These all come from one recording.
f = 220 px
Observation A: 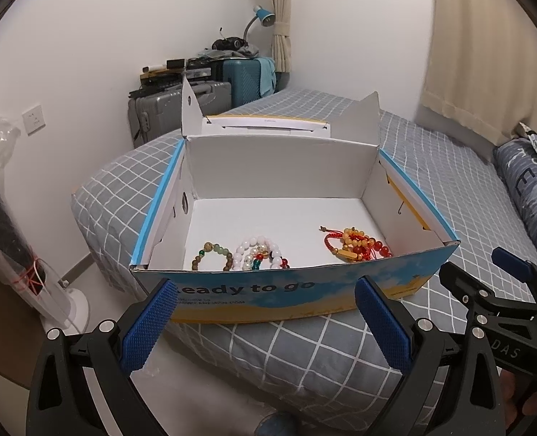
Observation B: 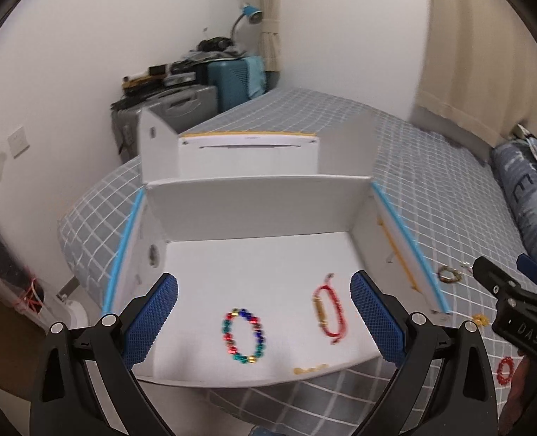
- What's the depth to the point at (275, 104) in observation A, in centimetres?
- 100.7 centimeters
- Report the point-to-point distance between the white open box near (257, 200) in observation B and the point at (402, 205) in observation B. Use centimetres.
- 39.8 centimeters
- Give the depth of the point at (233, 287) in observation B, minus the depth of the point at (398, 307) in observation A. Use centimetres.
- 21.7 centimeters
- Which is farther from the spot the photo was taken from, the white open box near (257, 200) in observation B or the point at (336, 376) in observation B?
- The white open box near (257, 200) in observation B
